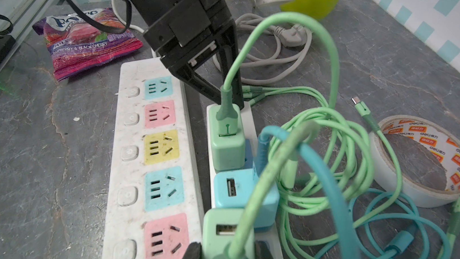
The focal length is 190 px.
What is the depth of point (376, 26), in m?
0.355
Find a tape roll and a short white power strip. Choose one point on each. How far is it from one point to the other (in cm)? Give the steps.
Tape roll: at (447, 145), depth ≈ 20.1 cm
Short white power strip: at (154, 212), depth ≈ 16.0 cm
Offset across the image ≈ 29.9 cm
Depth offset = 20.1 − 16.0 = 4.1 cm
Distance = √(offset across the image² + depth offset²) = √(29.9² + 4.1²) = 30.2 cm
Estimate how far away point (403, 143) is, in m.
0.224
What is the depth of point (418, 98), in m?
0.260
